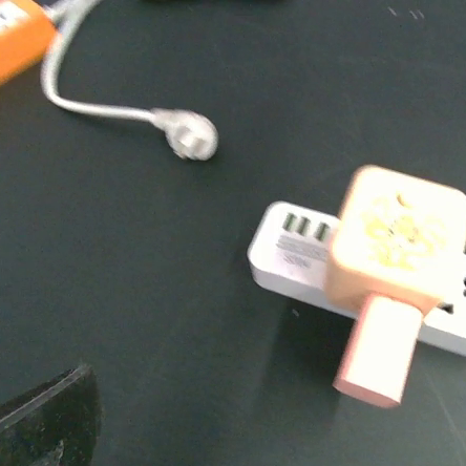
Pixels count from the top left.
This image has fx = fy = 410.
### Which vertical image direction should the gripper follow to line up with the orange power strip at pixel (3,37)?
up

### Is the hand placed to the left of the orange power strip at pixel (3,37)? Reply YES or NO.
NO

